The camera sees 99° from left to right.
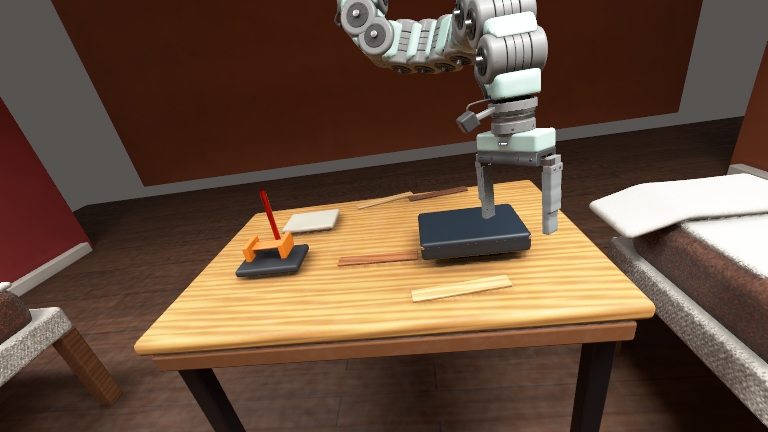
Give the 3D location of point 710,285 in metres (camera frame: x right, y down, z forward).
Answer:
(0.806, 0.171, 0.812)

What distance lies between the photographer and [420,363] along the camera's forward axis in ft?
4.930

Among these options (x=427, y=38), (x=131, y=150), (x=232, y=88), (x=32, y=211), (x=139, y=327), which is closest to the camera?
(x=427, y=38)

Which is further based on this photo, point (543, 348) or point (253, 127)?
point (253, 127)

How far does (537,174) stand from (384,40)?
2.940 meters

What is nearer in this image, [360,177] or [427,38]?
[427,38]

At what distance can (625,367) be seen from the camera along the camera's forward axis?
1.333 meters

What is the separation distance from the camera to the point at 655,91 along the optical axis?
4.343 metres

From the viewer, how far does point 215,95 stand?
15.330 feet

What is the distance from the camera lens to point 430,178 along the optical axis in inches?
143.71

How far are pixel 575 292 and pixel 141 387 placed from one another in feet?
6.507

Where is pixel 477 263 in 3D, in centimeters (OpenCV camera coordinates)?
(23.1, 11.7, 81.3)

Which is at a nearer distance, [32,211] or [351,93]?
[32,211]

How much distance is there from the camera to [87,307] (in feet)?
7.768

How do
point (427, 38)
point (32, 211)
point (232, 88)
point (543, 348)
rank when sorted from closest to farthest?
point (427, 38) → point (543, 348) → point (32, 211) → point (232, 88)

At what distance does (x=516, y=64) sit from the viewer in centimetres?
45.3

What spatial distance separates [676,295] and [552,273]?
0.478 m

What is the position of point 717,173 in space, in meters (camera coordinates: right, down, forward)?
(2.740, -0.349, 2.705)

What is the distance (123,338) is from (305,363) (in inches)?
49.41

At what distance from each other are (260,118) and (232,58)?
82.6 centimetres

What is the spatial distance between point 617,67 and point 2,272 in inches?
264.36

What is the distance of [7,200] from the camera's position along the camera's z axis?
273.2 cm

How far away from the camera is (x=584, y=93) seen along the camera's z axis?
4401 millimetres
